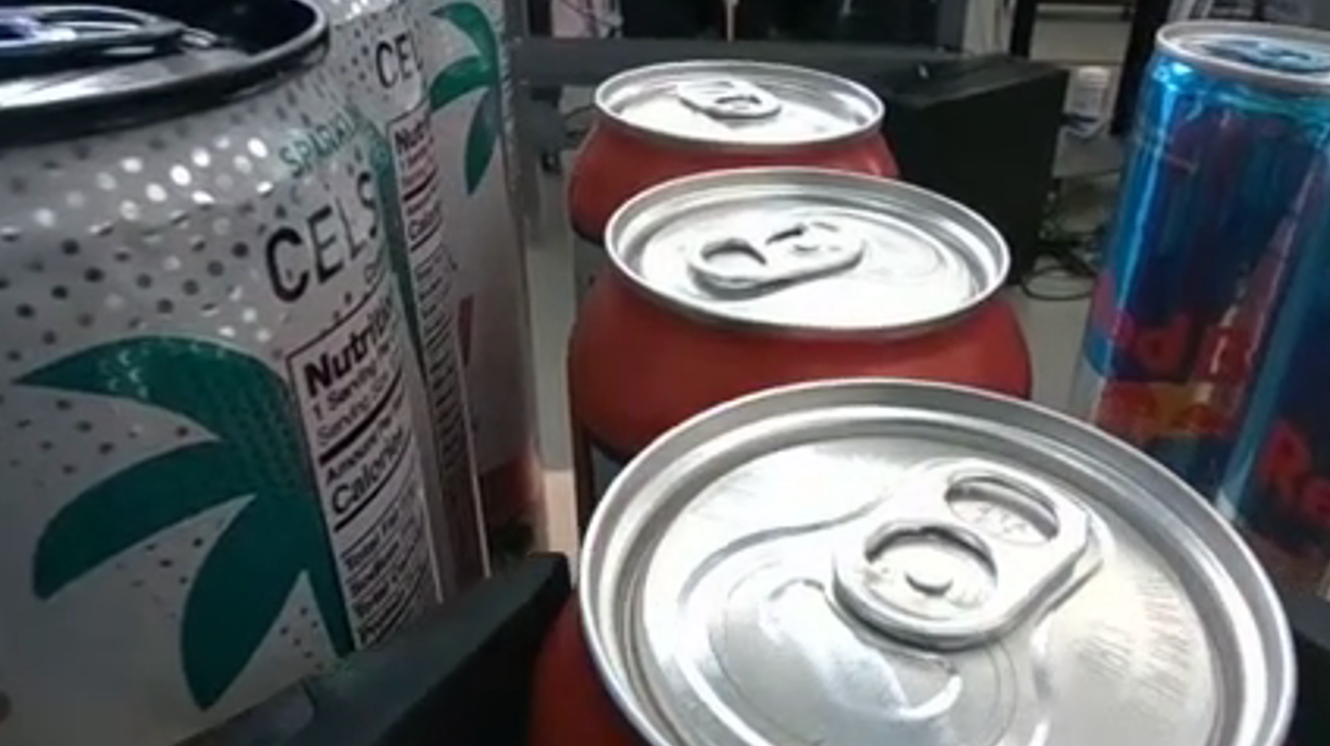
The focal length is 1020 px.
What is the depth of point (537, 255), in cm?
282.5
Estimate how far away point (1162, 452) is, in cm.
21.7
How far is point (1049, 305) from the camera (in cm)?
267.8
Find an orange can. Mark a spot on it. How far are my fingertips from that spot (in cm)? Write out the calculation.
Where the fingertips would meet: at (881, 601), depth ≈ 11.0 cm
Orange can: at (936, 697), depth ≈ 7.2 cm
Ahead = object depth - fingertip depth = 7.2 - 11.0 = -3.8 cm
Right of the fingertips ≈ 0.1 cm
Down from the fingertips ≈ 0.0 cm
Straight-line distance = √(ahead² + right² + down²) = √((-3.8)² + 0.1² + 0.0²) = 3.8 cm
